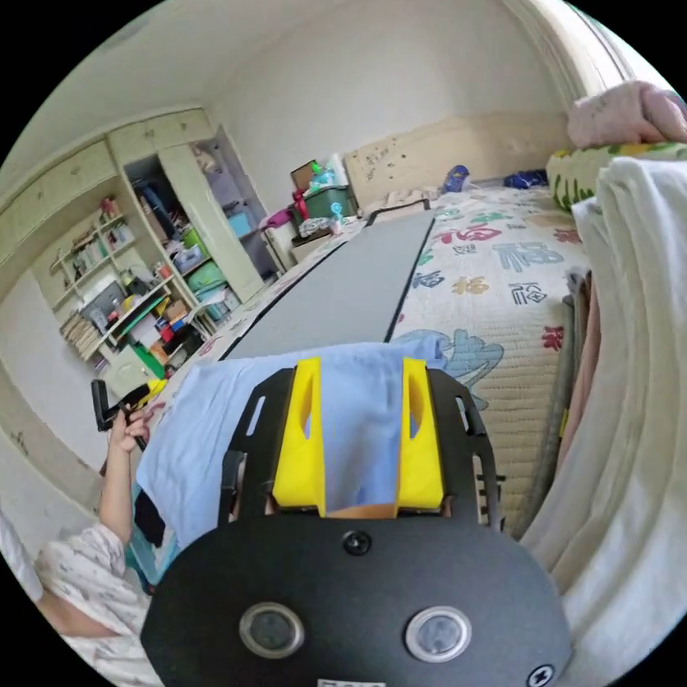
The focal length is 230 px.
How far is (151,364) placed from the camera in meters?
2.211

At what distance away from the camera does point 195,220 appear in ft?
8.121

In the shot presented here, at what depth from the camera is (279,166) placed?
2.514m

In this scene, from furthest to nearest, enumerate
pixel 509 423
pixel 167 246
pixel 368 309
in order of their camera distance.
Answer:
pixel 167 246
pixel 368 309
pixel 509 423

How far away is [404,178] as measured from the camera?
6.678ft

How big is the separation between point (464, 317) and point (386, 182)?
2.433 metres

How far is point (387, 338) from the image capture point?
39.3cm

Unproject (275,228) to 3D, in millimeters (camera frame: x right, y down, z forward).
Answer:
(-823, -1394, 2607)

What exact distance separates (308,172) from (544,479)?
320.1 cm

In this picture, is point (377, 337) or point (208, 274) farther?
point (208, 274)

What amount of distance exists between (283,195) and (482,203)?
8.447 ft

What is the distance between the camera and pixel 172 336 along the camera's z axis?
8.348 ft

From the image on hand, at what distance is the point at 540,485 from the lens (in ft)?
0.456

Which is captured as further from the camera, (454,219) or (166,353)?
(166,353)

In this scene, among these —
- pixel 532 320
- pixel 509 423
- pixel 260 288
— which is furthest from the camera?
pixel 260 288

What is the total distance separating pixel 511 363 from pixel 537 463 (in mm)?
142

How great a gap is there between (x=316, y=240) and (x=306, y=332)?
79.01 inches

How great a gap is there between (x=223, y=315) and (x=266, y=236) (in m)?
1.158

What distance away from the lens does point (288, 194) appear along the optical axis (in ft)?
8.890

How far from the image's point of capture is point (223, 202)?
2.885m

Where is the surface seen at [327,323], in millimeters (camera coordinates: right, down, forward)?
(-36, -45, 517)

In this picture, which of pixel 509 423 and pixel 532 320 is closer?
pixel 509 423

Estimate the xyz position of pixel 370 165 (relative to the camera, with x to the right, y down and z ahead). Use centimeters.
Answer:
(24.7, -191.6, 212.0)
